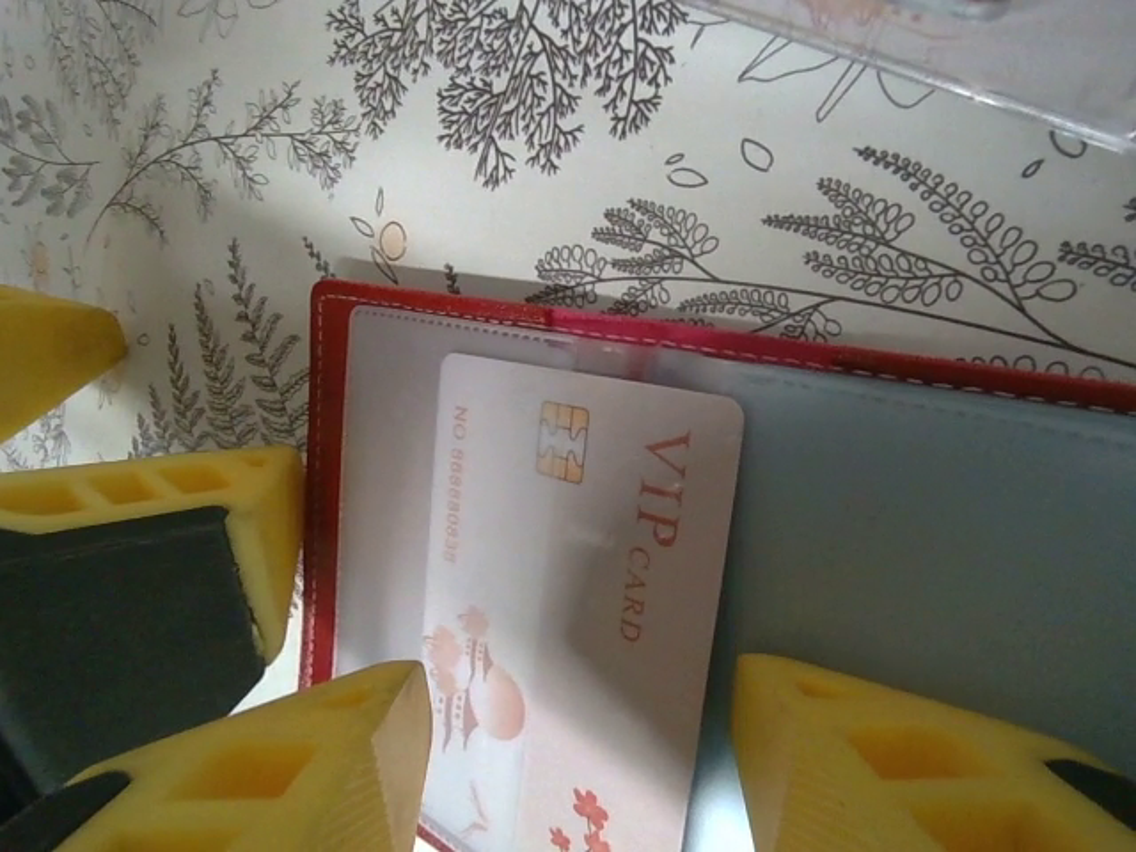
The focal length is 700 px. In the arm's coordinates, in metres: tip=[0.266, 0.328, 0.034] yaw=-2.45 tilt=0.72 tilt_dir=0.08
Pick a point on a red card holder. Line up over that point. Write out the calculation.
Red card holder: pixel (329, 462)
Going straight down, the gripper lands at: (638, 654)
Error right in the image: about -0.071 m
Error up in the image: about 0.027 m
Image right, in the arm's axes = (cos(yaw), sin(yaw)) = (cos(-2.45), sin(-2.45)) = (-0.770, -0.638)
Image up, in the arm's axes = (-sin(yaw), cos(yaw)) = (0.638, -0.770)
Move = error right * image right + error up * image up = -0.071 * (-0.770, -0.638) + 0.027 * (0.638, -0.770) = (0.072, 0.025) m
New position = tip + move = (0.266, 0.328) + (0.072, 0.025) = (0.338, 0.353) m
Length of the move = sqrt(0.072^2 + 0.025^2) = 0.076 m
Lined up already (within 0.02 m)? 0.076 >= 0.02, so no
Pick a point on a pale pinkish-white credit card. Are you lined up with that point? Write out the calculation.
Pale pinkish-white credit card: pixel (586, 568)
Going straight down, the gripper lands at: (638, 654)
Error right in the image: about -0.009 m
Error up in the image: about 0.013 m
Image right, in the arm's axes = (cos(yaw), sin(yaw)) = (cos(-2.45), sin(-2.45)) = (-0.770, -0.638)
Image up, in the arm's axes = (-sin(yaw), cos(yaw)) = (0.638, -0.770)
Move = error right * image right + error up * image up = -0.009 * (-0.770, -0.638) + 0.013 * (0.638, -0.770) = (0.015, -0.004) m
New position = tip + move = (0.266, 0.328) + (0.015, -0.004) = (0.281, 0.324) m
Length of the move = sqrt(0.015^2 + (-0.004)^2) = 0.016 m
Lined up (within 0.02 m)? 0.016 < 0.02, so yes
